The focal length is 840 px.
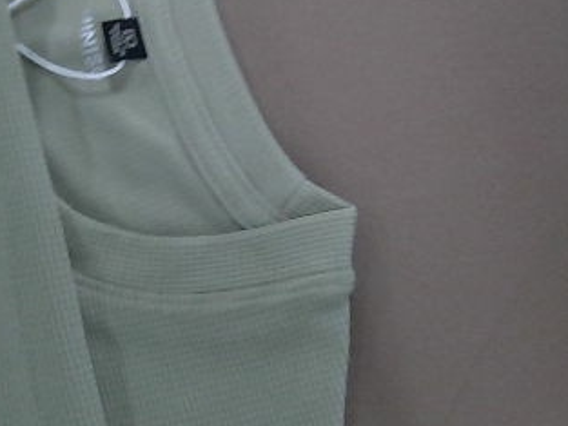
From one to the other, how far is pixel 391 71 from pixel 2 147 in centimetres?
12.9

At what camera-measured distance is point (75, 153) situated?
10.61 inches

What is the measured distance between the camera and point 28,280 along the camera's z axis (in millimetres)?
260

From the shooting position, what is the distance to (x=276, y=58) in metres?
0.276

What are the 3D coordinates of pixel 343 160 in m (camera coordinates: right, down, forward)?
(0.019, -0.017, 0.272)

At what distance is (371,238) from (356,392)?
0.048 meters

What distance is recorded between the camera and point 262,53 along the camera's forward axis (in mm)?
276

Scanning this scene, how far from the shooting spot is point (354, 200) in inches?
10.63

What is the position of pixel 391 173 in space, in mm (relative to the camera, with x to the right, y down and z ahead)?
(34, -13, 272)

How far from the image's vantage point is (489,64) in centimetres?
27.7

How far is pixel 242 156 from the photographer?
0.270 m

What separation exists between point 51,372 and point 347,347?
0.091m

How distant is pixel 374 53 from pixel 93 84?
3.67 inches

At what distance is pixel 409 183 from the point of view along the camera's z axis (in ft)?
0.892

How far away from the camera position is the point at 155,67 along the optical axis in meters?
0.273

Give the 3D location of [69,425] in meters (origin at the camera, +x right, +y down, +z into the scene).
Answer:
(-0.065, 0.065, 0.255)

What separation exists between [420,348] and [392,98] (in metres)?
0.080

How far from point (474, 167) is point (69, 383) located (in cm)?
14.4
